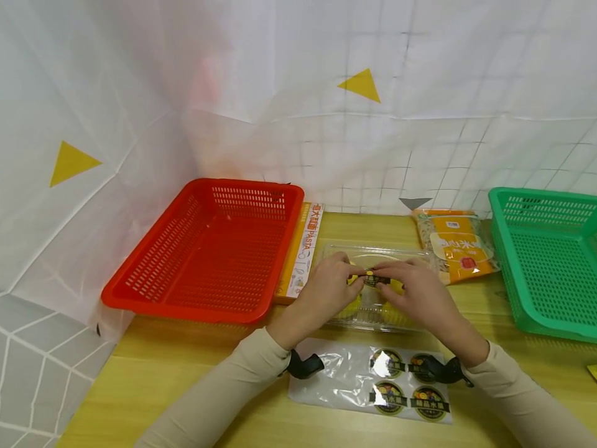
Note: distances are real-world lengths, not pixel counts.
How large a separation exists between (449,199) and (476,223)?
0.274ft

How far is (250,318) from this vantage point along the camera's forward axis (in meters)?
0.44

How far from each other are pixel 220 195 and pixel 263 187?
108 millimetres

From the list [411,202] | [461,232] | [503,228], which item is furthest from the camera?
[411,202]

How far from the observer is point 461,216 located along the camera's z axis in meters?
0.66

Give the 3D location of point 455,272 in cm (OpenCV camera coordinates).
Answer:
(30.8, 10.4, 55.5)

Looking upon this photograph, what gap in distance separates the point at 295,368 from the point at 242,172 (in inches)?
17.86

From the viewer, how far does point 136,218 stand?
1.736 ft

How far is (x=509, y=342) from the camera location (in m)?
0.47

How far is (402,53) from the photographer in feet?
1.43

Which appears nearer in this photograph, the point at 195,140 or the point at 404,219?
the point at 195,140

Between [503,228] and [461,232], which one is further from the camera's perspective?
[461,232]

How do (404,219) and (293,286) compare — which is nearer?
(293,286)

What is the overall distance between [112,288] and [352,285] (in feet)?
1.25

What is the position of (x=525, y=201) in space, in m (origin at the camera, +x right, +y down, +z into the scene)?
(0.499, -0.055, 0.609)

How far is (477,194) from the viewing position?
2.083 feet

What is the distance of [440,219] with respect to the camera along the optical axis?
0.65 metres

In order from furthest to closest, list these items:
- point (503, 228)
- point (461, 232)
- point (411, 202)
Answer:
point (411, 202) > point (461, 232) > point (503, 228)

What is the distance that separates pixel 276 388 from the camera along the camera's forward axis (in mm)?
452

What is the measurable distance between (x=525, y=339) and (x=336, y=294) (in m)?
0.36

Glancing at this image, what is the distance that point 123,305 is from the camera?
0.47m

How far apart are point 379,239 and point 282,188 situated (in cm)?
25.2

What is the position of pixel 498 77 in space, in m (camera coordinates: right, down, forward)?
(0.314, -0.255, 0.442)
